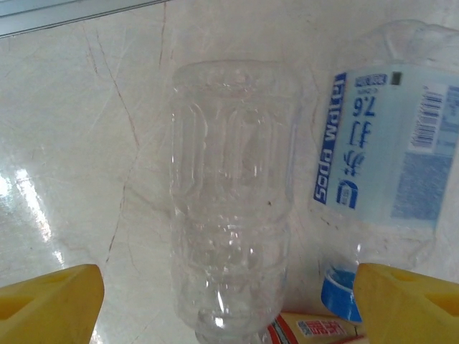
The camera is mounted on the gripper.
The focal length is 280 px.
Q: how far are the fingertips from the blue label near 335,107 (m)? Leave out the unit. -> 0.118
